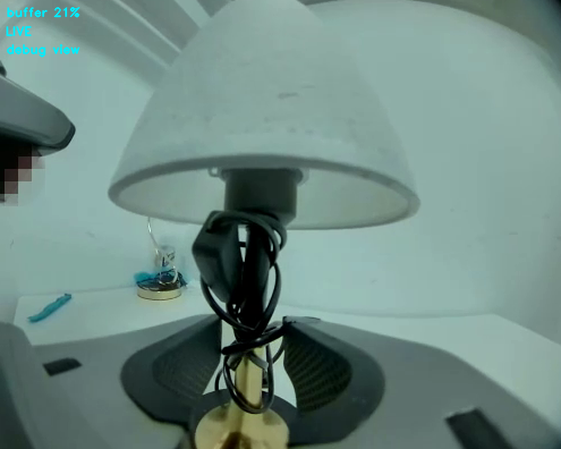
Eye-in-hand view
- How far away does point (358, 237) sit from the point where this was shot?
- Looks like 49.6 cm.
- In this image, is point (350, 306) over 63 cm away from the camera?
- No.
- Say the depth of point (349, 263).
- Somewhere near 49.4 cm.
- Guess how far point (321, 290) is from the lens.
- Somewhere near 50.6 cm.
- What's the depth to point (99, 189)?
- Roughly 36.4 cm from the viewpoint.
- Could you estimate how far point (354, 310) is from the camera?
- Roughly 48.2 cm.
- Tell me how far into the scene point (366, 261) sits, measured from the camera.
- Close to 48.3 cm.
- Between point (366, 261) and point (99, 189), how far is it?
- 86.9 cm
